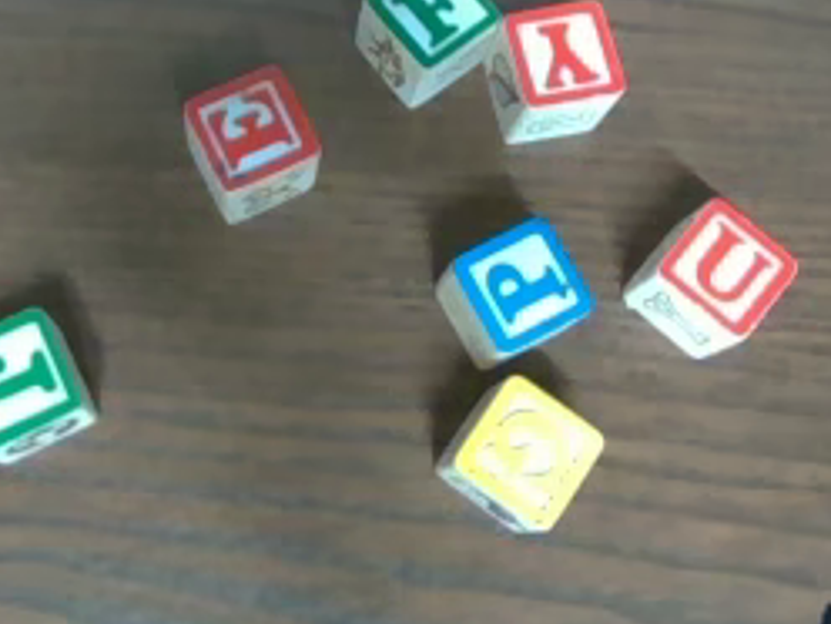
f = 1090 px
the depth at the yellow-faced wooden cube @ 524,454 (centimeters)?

approximately 28.3 centimeters

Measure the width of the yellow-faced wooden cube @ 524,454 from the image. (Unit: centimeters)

approximately 3.2 centimeters

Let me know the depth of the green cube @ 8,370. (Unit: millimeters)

approximately 283 millimeters

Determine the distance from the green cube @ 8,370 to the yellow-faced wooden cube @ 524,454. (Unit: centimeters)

approximately 13.6 centimeters

